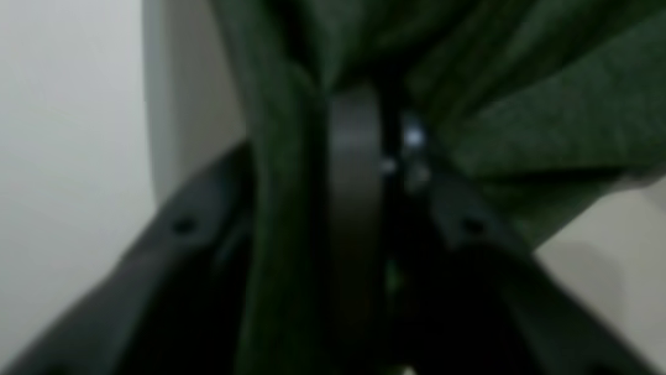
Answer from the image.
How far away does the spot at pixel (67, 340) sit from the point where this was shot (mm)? 68 millimeters
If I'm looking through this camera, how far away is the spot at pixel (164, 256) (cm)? 8.2 centimeters
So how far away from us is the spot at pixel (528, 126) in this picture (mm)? 142 millimeters
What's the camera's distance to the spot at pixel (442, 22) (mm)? 132 millimeters
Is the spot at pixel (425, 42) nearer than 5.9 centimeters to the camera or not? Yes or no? no
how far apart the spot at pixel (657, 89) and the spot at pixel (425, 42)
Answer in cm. 5.5 centimeters
